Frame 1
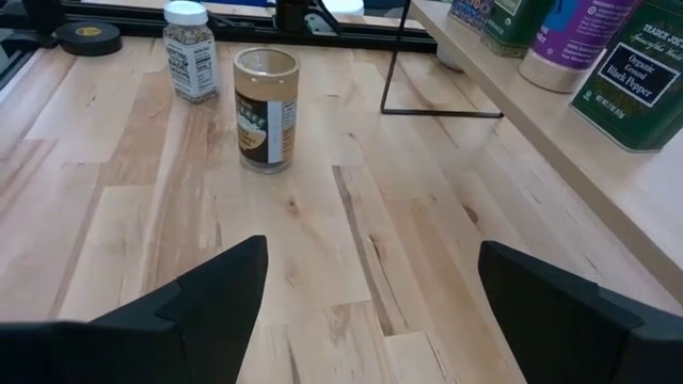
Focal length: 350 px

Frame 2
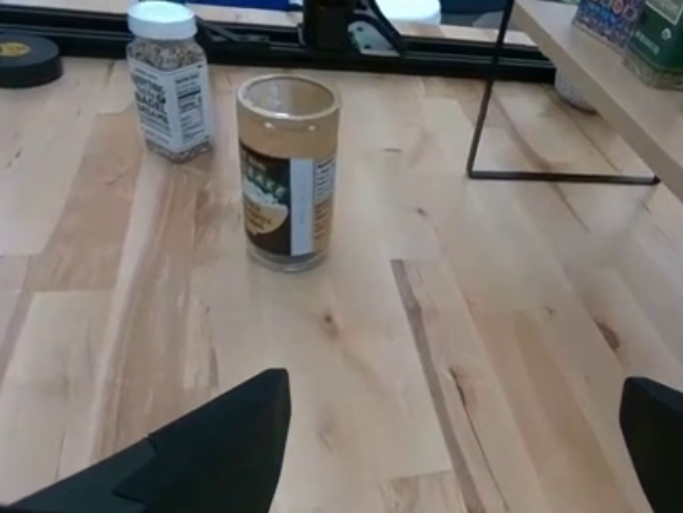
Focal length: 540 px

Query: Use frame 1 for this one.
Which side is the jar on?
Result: left
